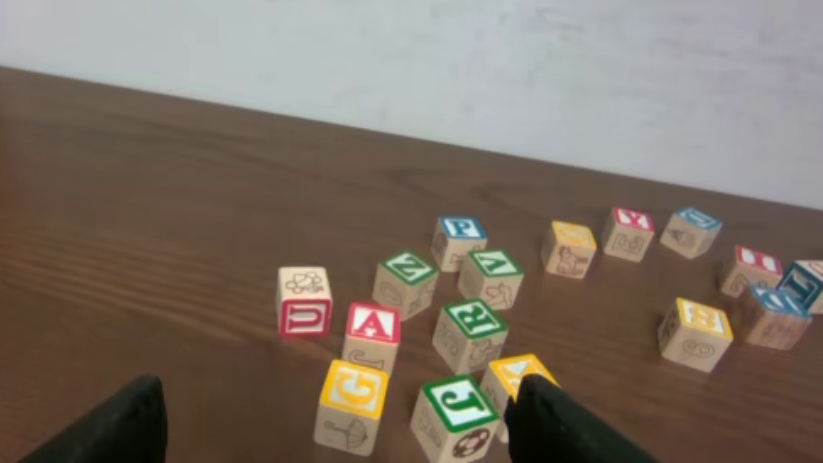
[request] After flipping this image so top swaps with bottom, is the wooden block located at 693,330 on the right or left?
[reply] right
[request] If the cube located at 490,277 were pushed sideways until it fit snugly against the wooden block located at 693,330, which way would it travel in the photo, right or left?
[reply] right
